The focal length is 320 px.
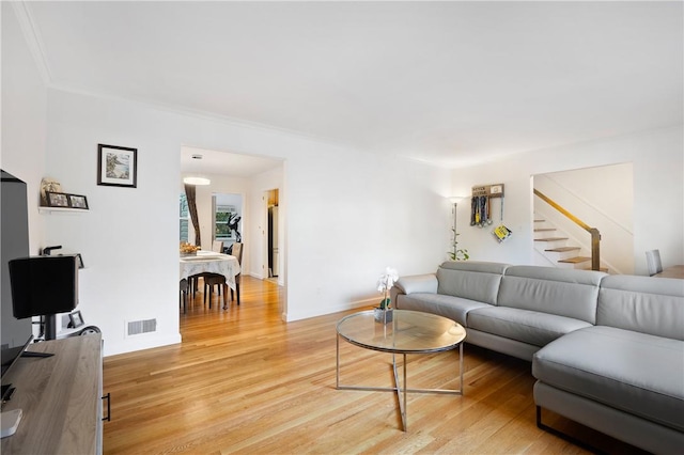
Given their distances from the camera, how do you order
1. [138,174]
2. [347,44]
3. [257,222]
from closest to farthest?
1. [347,44]
2. [138,174]
3. [257,222]

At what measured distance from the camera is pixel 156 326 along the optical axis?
323 centimetres

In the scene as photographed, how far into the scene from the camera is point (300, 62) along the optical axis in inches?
94.7

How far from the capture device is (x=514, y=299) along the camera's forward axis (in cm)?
307

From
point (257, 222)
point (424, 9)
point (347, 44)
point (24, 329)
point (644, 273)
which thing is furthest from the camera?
point (257, 222)

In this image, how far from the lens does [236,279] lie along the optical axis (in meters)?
5.07

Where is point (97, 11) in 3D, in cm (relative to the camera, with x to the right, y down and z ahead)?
(-141, -125, 186)

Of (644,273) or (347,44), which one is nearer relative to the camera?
(347,44)

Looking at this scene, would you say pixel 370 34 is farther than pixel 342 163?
No

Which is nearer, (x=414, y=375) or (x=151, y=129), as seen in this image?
(x=414, y=375)

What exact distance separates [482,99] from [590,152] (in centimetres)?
248

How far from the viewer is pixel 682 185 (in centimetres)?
373

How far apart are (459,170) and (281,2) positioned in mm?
5171

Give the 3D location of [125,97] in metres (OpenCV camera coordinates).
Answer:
(-2.04, -1.22, 3.02)

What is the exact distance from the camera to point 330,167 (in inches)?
182

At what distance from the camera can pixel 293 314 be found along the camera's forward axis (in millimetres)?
4191

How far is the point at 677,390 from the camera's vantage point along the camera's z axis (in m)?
1.45

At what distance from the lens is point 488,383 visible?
248 cm

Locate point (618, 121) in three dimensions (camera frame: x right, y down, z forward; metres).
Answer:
(3.14, -1.21, 3.65)

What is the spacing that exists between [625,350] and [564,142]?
362 centimetres

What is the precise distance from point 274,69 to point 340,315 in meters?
3.21

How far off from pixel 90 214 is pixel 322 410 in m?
2.67

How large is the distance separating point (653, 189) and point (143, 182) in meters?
5.84
